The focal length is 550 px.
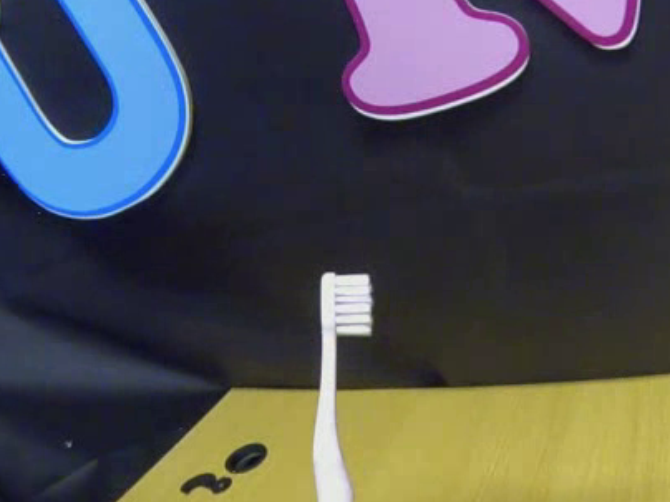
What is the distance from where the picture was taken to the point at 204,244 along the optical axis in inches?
19.34

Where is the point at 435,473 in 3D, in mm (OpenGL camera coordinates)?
(89, -217, -421)

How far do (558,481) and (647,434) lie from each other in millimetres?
89

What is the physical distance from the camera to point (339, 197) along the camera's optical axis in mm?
405

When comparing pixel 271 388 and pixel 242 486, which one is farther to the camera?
pixel 271 388

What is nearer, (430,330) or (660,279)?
(660,279)

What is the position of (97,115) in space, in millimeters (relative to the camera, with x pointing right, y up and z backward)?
(-202, 136, -414)

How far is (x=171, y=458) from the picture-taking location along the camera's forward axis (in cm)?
59.4

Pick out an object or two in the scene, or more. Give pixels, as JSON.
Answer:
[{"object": "toothbrush", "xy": [330, 410]}]

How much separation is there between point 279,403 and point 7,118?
490 millimetres

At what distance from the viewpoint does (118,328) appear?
2.069 ft

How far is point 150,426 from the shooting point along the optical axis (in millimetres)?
714

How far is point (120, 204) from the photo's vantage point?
1.516 ft

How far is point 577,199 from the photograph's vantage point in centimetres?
33.7

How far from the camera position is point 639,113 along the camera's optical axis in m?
0.282

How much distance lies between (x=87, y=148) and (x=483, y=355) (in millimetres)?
424

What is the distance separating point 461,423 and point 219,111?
380 mm

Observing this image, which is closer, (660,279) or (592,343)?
(660,279)
